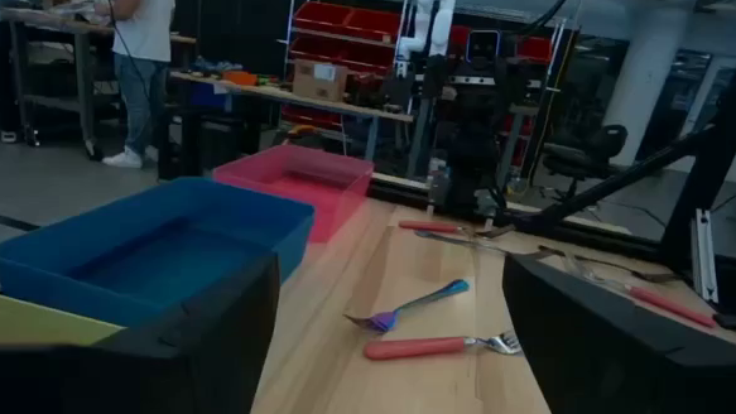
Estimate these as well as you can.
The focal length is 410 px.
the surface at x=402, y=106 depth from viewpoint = 2784 mm
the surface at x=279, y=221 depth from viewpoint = 512 mm
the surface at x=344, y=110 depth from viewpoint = 2687 mm
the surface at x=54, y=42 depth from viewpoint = 3171 mm
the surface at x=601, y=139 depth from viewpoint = 3081 mm
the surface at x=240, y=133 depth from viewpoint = 2930 mm
